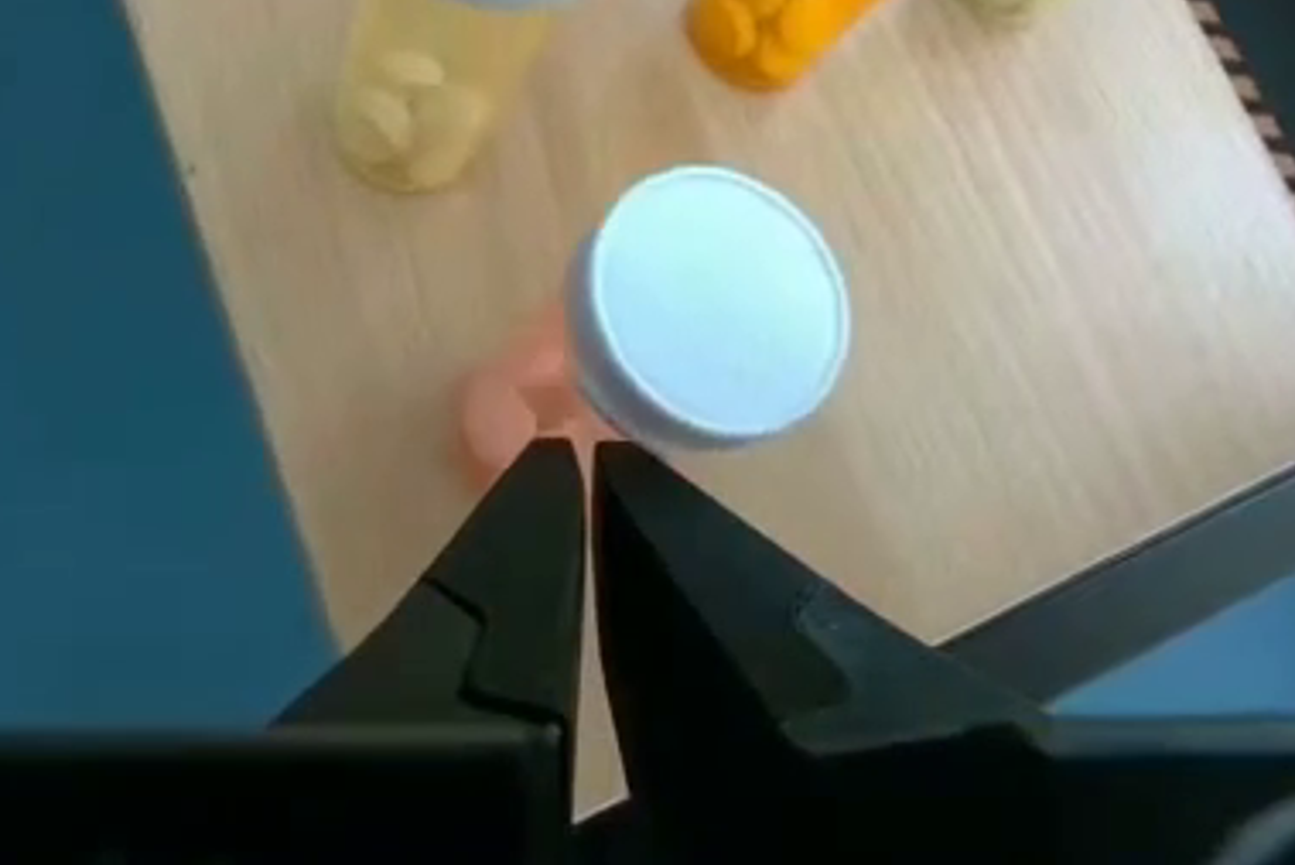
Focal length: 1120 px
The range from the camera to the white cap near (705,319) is 9.9 centimeters.
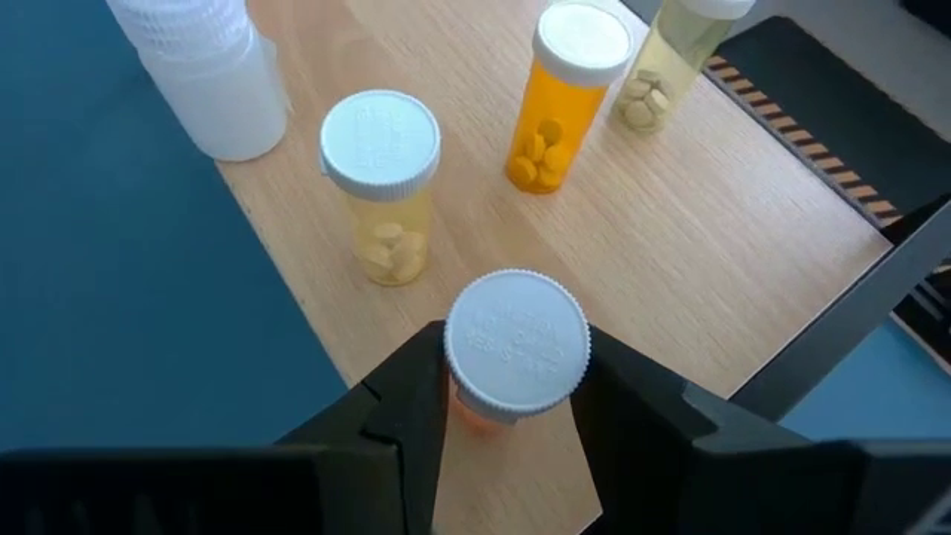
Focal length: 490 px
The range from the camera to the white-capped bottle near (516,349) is 8.3 centimeters.
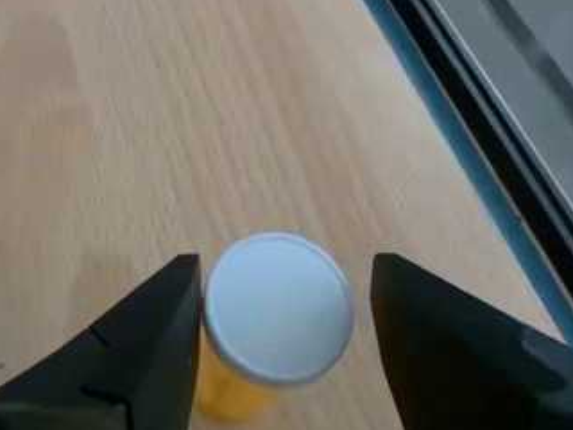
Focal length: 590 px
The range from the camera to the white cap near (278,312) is 9.7 centimeters.
